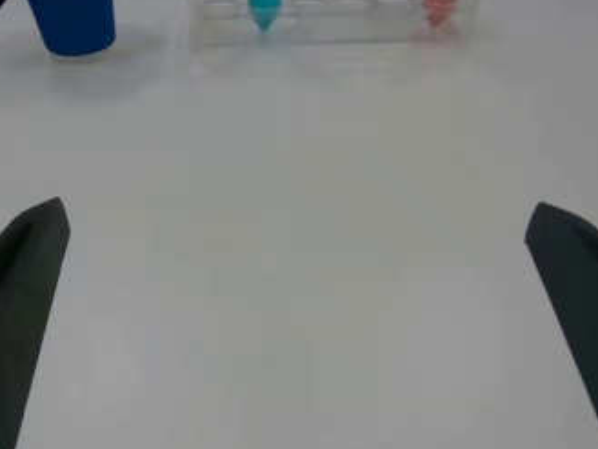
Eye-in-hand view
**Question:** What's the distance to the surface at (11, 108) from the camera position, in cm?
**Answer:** Approximately 42 centimetres

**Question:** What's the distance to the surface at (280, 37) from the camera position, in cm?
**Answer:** Approximately 51 centimetres

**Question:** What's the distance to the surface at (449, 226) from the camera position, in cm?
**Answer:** Approximately 34 centimetres

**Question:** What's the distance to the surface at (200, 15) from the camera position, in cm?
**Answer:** Approximately 51 centimetres

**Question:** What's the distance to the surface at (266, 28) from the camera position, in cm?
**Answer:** Approximately 50 centimetres

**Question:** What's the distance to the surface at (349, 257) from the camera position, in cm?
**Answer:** Approximately 32 centimetres

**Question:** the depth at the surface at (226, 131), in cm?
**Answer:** Approximately 41 centimetres

